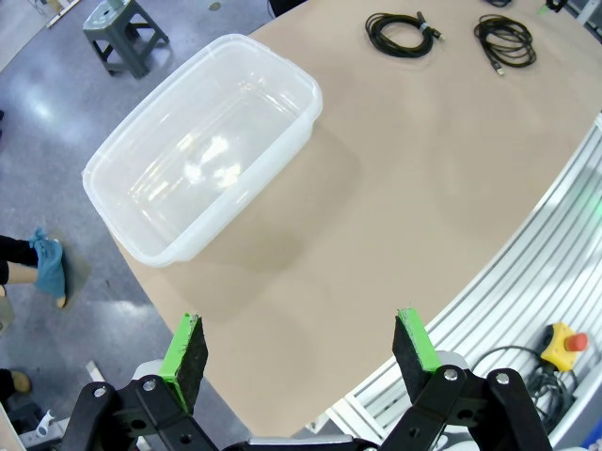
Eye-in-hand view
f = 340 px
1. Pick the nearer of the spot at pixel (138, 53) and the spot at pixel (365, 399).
the spot at pixel (365, 399)
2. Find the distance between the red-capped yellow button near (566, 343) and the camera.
approx. 49 centimetres
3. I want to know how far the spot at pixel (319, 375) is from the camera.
approx. 46 centimetres
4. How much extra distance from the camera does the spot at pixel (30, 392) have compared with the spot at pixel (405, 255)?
approx. 89 centimetres
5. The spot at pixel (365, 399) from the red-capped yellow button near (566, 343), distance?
approx. 42 centimetres
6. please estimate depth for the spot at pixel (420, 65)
approx. 55 centimetres
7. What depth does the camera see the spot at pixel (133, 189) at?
approx. 52 centimetres
